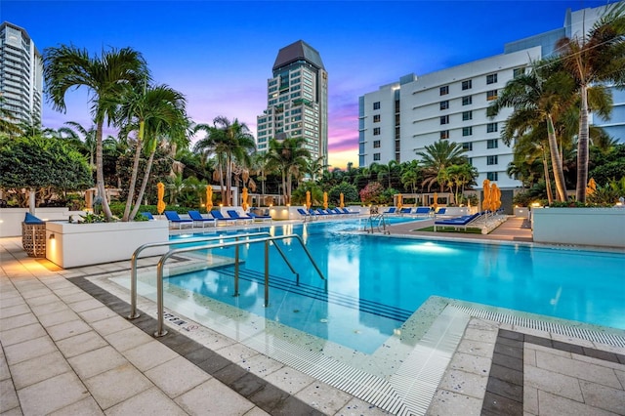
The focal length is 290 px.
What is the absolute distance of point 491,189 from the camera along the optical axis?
17953mm

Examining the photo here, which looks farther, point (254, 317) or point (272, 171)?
point (272, 171)

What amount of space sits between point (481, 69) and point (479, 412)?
174 feet

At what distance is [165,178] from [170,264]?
17.2 meters

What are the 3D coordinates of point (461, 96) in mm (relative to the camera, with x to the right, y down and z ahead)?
(23381, -17555, 45906)

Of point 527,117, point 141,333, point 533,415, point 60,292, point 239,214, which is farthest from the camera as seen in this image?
point 239,214

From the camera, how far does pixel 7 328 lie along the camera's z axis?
3211mm

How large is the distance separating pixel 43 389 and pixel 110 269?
4463 millimetres

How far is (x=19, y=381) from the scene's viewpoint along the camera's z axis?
2238 mm

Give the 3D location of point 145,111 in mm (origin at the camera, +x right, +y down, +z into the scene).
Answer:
(-3924, -2267, 6891)

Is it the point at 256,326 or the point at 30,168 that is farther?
the point at 30,168

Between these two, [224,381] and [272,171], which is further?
[272,171]

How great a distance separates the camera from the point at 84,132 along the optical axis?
26.5 meters

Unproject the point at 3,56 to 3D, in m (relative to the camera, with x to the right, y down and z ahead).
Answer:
(-77.03, -37.85, 72.88)

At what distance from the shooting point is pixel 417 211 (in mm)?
29203

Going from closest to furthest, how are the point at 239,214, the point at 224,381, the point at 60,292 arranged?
the point at 224,381, the point at 60,292, the point at 239,214

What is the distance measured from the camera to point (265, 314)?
403cm

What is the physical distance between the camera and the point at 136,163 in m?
7.15

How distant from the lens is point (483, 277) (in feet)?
20.3

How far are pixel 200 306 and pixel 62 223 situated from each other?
4814 mm

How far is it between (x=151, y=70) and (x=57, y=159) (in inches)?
303

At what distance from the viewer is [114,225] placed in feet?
21.9

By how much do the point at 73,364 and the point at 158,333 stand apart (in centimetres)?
71
